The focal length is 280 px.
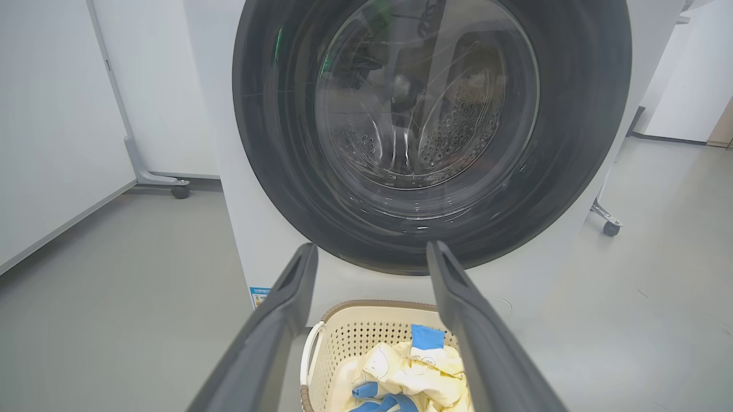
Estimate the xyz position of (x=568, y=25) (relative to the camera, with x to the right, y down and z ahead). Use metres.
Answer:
(0.206, -0.177, 0.275)

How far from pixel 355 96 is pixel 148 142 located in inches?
34.95

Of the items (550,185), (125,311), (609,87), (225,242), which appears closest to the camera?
(609,87)

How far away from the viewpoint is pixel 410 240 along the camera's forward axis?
40.2 centimetres

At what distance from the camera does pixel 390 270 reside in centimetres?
42.7

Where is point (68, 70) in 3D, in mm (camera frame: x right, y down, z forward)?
(-767, -336, 679)

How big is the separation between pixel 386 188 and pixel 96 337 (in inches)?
24.97

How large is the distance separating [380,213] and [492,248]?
0.17 metres

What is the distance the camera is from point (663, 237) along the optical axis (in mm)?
902

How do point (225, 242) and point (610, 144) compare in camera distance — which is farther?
point (225, 242)

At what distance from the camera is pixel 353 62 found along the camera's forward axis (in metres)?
0.33

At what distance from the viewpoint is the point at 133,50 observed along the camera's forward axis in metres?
0.76

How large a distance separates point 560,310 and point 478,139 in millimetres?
506

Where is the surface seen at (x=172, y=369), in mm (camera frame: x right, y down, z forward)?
(-342, 302, 484)

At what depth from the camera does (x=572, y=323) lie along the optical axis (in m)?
0.60

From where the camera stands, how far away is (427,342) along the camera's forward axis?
1.370 feet

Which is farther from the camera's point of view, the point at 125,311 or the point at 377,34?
the point at 125,311

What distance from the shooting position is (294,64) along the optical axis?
11.95 inches

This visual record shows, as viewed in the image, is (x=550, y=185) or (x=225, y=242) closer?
(x=550, y=185)

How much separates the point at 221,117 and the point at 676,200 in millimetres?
1734

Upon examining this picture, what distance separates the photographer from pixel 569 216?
41.5 cm

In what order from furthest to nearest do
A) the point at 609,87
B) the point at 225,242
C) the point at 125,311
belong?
the point at 225,242 → the point at 125,311 → the point at 609,87

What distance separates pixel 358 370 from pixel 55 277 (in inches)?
30.35
